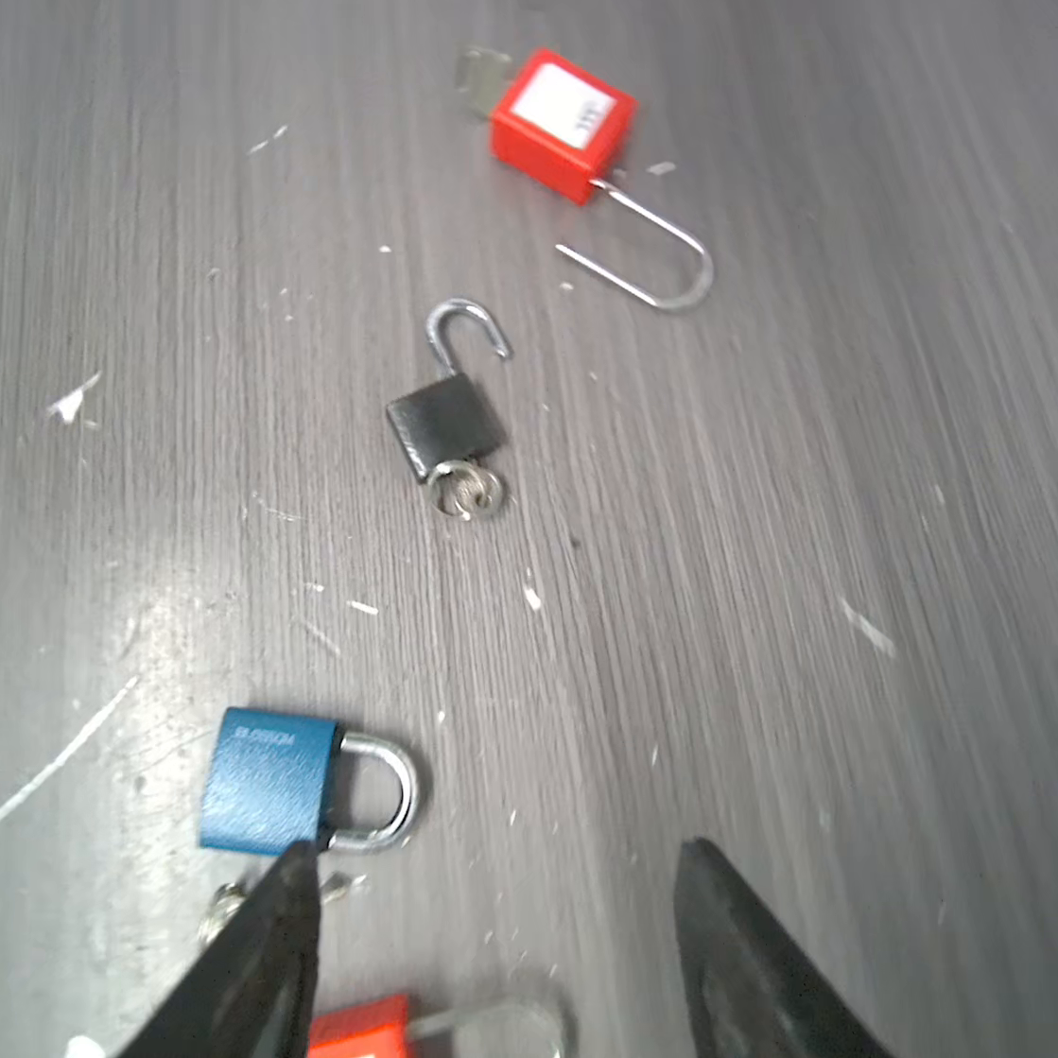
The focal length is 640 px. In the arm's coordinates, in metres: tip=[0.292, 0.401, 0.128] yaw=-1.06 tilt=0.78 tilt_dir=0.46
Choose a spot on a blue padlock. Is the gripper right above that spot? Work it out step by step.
Blue padlock: at (276, 751)
Where the gripper would land: (484, 791)
Offset right in the image ~ -0.062 m
Offset up in the image ~ 0.012 m
Image right, in the arm's axes = (cos(yaw), sin(yaw)) = (cos(-1.06), sin(-1.06)) = (0.489, -0.872)
Image up, in the arm's axes = (-sin(yaw), cos(yaw)) = (0.872, 0.489)
Move = offset right * image right + offset up * image up = -0.062 * (0.489, -0.872) + 0.012 * (0.872, 0.489) = (-0.020, 0.060) m
Target = tip + move = (0.292, 0.401) + (-0.020, 0.060) = (0.272, 0.461) m
Length of the move = sqrt((-0.020)**2 + 0.060**2) = 0.063 m
Lined up (within 0.02 m)? 0.063 >= 0.02, so no
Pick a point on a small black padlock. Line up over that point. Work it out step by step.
Small black padlock: at (446, 427)
Where the gripper would land: (484, 791)
Offset right in the image ~ -0.014 m
Offset up in the image ~ 0.114 m
Image right, in the arm's axes = (cos(yaw), sin(yaw)) = (cos(-1.06), sin(-1.06)) = (0.489, -0.872)
Image up, in the arm's axes = (-sin(yaw), cos(yaw)) = (0.872, 0.489)
Move = offset right * image right + offset up * image up = -0.014 * (0.489, -0.872) + 0.114 * (0.872, 0.489) = (0.093, 0.068) m
Target = tip + move = (0.292, 0.401) + (0.093, 0.068) = (0.385, 0.469) m
Length of the move = sqrt(0.093**2 + 0.068**2) = 0.115 m
Lined up to begin with (within 0.02 m)? 0.115 >= 0.02, so no
